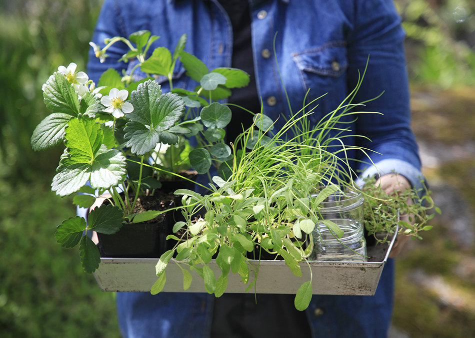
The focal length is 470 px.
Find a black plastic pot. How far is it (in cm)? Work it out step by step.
Pixel: (137, 240)
Opposite edges: (99, 249), (171, 231)
Apparent size = √((171 − 99)² + (249 − 231)²) = 74 px
Actual size ≈ 9.2 cm
Depth = focal length × actual size / apparent size = 470 × 9.2 / 74 = 58.4 cm
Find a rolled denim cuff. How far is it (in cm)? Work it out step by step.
Pixel: (395, 169)
Opposite edges: (365, 170), (423, 175)
Apparent size = √((423 − 365)² + (175 − 170)²) = 58 px
Actual size ≈ 9.2 cm
Depth = focal length × actual size / apparent size = 470 × 9.2 / 58 = 74.6 cm
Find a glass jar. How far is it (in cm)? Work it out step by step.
Pixel: (340, 245)
Opposite edges: (313, 243), (365, 242)
Apparent size = √((365 − 313)² + (243 − 242)²) = 52 px
Actual size ≈ 6.4 cm
Depth = focal length × actual size / apparent size = 470 × 6.4 / 52 = 57.8 cm
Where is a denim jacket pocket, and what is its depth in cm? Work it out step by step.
Pixel: (324, 75)
Opposite edges: (323, 44), (324, 114)
Apparent size = √((324 − 323)² + (114 − 44)²) = 70 px
Actual size ≈ 12.6 cm
Depth = focal length × actual size / apparent size = 470 × 12.6 / 70 = 84.6 cm
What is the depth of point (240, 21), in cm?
89.9
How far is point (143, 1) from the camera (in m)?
0.89
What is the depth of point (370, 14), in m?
0.84
